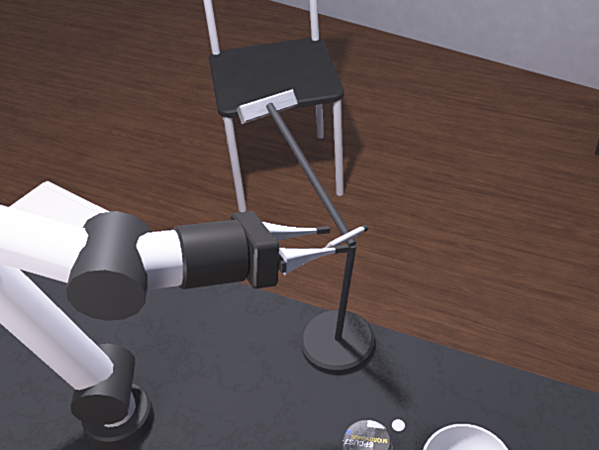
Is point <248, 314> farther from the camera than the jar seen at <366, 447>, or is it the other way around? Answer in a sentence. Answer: My answer is point <248, 314>.
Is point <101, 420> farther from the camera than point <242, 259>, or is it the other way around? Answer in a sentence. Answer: My answer is point <101, 420>.
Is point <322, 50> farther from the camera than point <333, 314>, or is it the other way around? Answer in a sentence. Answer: My answer is point <322, 50>.
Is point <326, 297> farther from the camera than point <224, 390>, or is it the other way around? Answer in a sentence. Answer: My answer is point <326, 297>.
